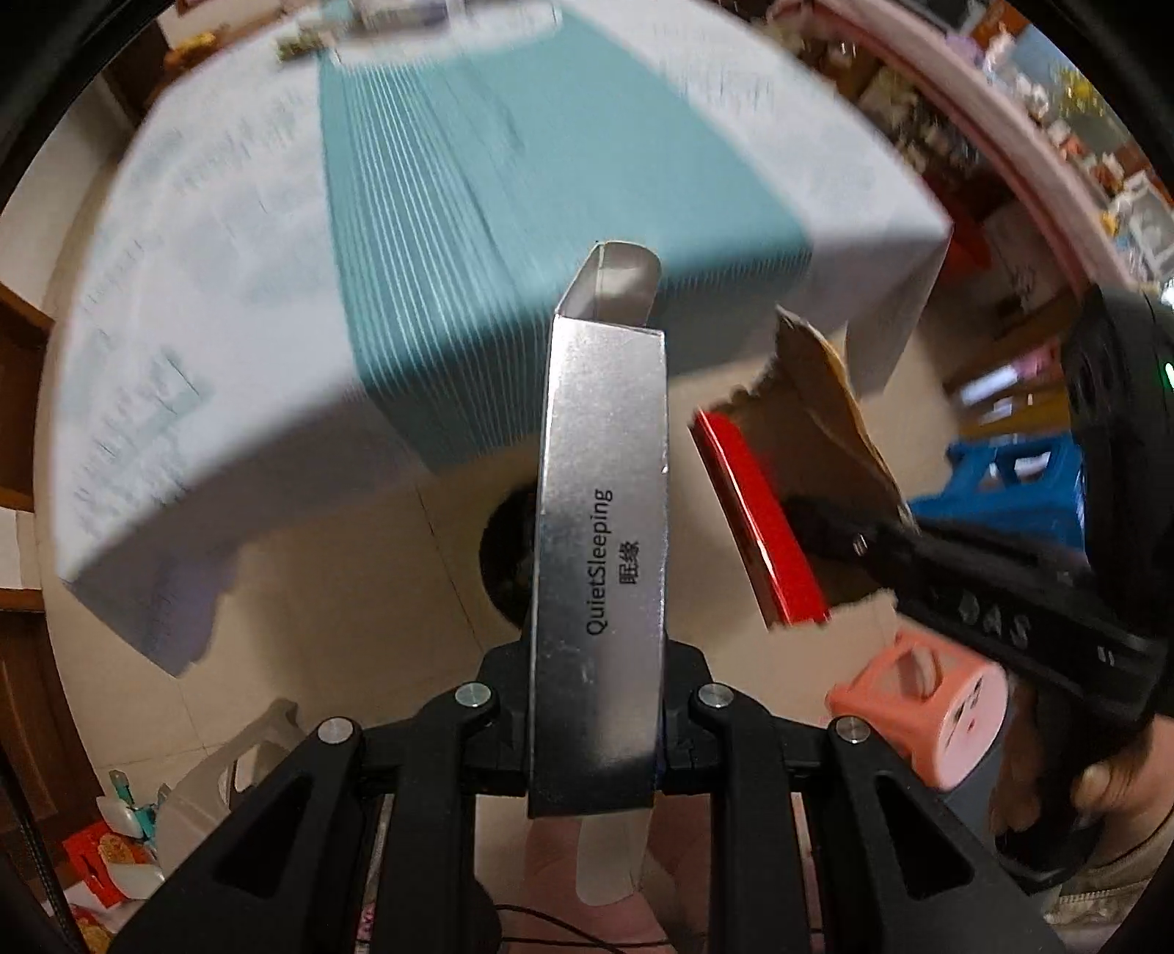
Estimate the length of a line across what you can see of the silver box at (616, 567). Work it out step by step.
Physical span ~ 2.3 cm
Edges: (534, 565), (665, 569)
Span in the image = sqrt((665 - 534)**2 + (569 - 565)**2) = 131 px
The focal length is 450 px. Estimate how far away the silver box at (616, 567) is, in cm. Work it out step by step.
Distance from the camera = focal length * physical span / span in the image = 450 * 2.3 / 131 = 7.9 cm
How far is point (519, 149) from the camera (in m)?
0.181
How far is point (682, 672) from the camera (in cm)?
8.6
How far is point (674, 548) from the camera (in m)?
0.821
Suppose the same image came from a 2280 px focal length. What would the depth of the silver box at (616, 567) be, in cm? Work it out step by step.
Distance from the camera = focal length * physical span / span in the image = 2280 * 2.3 / 131 = 40.0 cm
